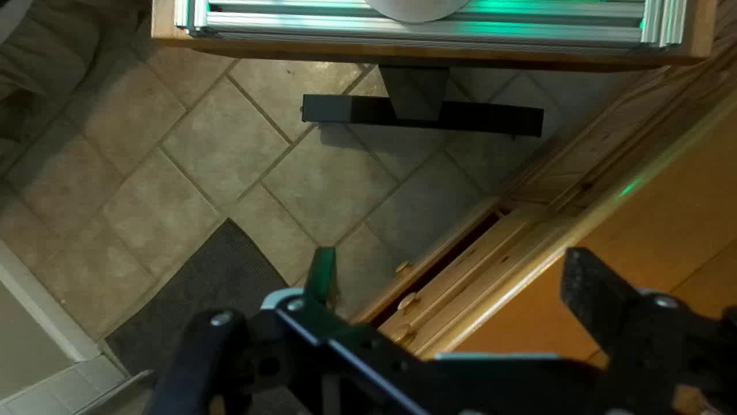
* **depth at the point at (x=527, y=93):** 120 centimetres.
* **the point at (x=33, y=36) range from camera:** 114 centimetres.
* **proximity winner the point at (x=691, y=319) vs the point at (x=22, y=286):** The point at (x=691, y=319).
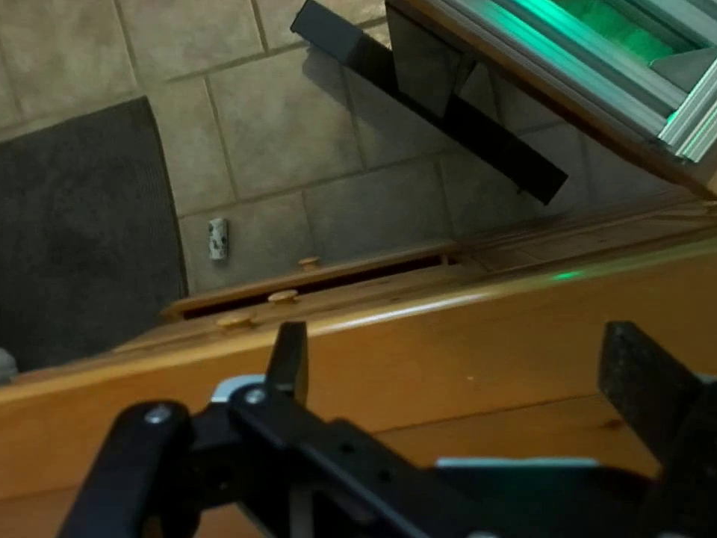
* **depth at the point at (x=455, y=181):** 124 centimetres.
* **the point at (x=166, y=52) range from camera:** 128 centimetres.
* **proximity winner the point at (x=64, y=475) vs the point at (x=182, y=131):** The point at (x=64, y=475).
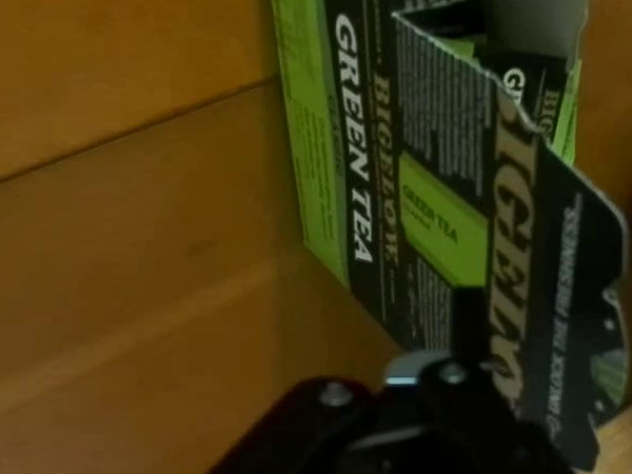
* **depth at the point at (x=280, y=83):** 28 centimetres.
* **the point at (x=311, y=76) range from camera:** 26 centimetres.
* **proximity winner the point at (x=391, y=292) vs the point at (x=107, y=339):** The point at (x=391, y=292).
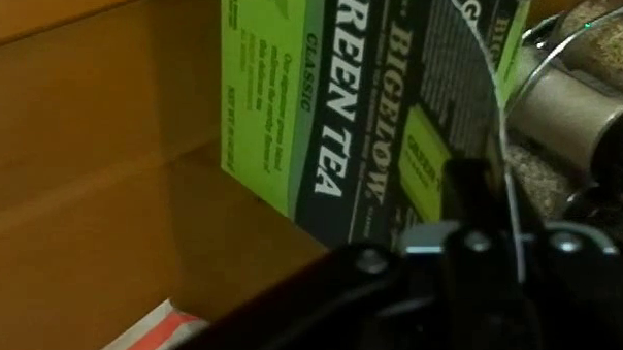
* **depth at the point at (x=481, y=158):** 17 centimetres.
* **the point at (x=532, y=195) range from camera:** 39 centimetres.
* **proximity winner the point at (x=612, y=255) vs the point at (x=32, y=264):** The point at (x=612, y=255).
